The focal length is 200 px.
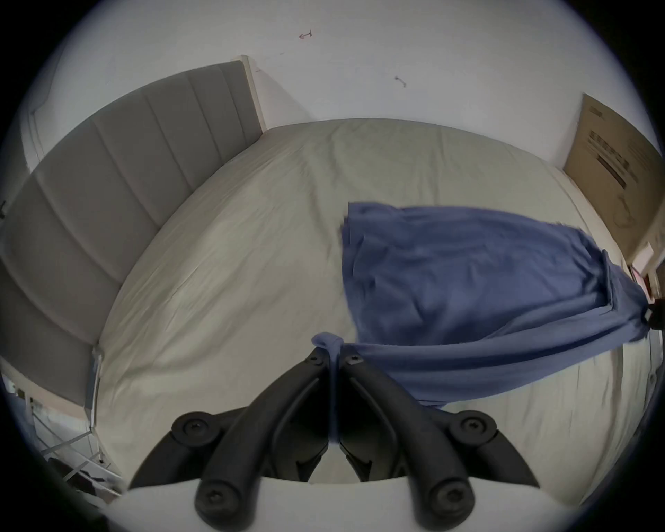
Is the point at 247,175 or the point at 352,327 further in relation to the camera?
the point at 247,175

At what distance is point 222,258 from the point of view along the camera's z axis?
0.255 meters

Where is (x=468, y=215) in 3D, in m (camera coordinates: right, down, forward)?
(0.205, -0.078, 0.247)

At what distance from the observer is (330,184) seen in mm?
329

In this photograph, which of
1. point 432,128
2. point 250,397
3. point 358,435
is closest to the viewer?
point 358,435

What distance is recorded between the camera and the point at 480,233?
22.2 cm

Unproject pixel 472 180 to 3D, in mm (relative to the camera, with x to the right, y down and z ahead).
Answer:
(284, -175, 311)

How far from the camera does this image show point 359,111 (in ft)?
2.016

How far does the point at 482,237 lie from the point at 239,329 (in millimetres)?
325

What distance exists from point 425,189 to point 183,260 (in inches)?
16.74

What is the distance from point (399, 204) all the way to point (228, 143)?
60.3 centimetres

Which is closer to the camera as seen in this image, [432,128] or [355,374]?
[355,374]

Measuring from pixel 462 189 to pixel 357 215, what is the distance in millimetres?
218

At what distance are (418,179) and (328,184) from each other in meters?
0.166

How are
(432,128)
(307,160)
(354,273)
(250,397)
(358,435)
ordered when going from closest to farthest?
(358,435) < (250,397) < (354,273) < (307,160) < (432,128)

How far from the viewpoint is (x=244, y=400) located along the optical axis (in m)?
0.146

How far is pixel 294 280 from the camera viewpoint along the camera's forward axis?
8.63 inches

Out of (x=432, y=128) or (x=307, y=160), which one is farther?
(x=432, y=128)

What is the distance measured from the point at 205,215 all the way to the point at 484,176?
23.54 inches

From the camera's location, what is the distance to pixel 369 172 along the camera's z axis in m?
0.342

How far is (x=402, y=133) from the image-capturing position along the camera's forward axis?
48.5 cm

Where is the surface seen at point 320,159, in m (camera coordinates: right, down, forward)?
(-0.027, -0.241, 0.400)

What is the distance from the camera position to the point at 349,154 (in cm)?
40.1
